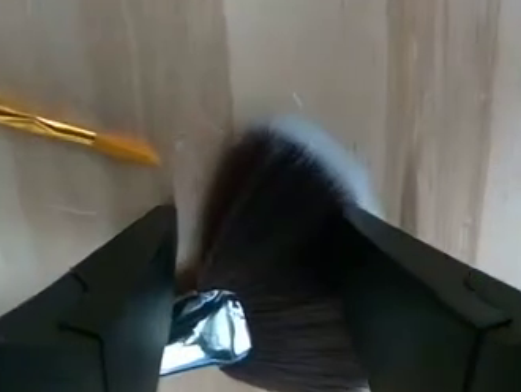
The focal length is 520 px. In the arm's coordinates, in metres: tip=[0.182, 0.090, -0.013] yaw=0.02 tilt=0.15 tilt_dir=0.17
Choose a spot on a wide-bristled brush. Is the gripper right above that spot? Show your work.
Wide-bristled brush: pixel (288, 179)
Where the gripper would land: (262, 233)
Error right in the picture ≈ 0.004 m
Error up in the picture ≈ 0.014 m
Picture right, in the arm's axes = (cos(yaw), sin(yaw)) = (cos(0.02), sin(0.02)) = (1.000, 0.020)
Picture up, in the arm's axes = (-sin(yaw), cos(yaw)) = (-0.020, 1.000)
Move = error right × picture right + error up × picture up = 0.004 × (1.000, 0.020) + 0.014 × (-0.020, 1.000) = (0.004, 0.014) m
Goal = tip + move = (0.182, 0.090) + (0.004, 0.014) = (0.186, 0.104) m
Length of the move = √(0.004² + 0.014²) = 0.015 m
Lined up (within 0.02 m)? 0.015 < 0.02, so yes
